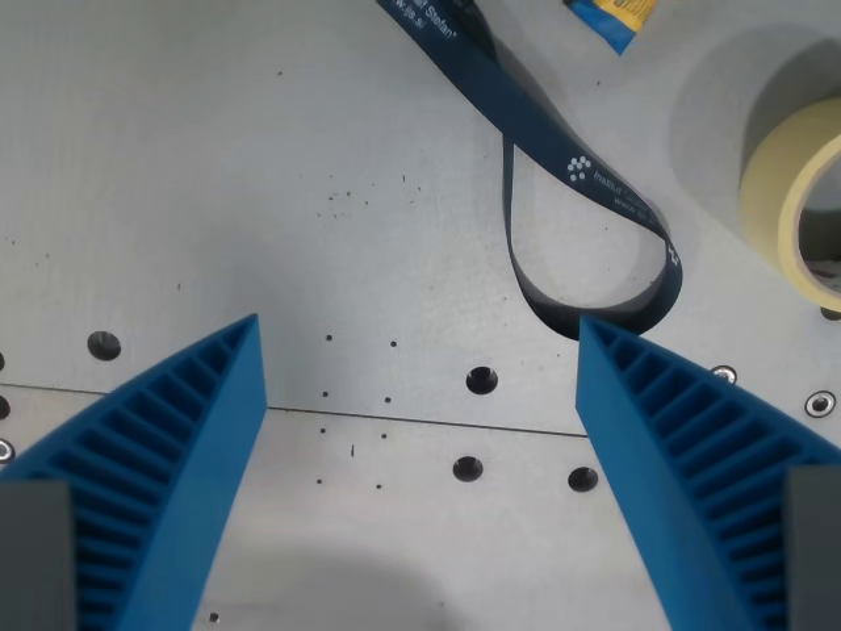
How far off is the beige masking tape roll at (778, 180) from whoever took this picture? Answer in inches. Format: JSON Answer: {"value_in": 14.6}
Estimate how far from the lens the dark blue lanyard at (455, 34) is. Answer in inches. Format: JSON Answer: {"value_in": 14.3}
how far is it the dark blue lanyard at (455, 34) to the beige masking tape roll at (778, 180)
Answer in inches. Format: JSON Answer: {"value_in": 6.5}
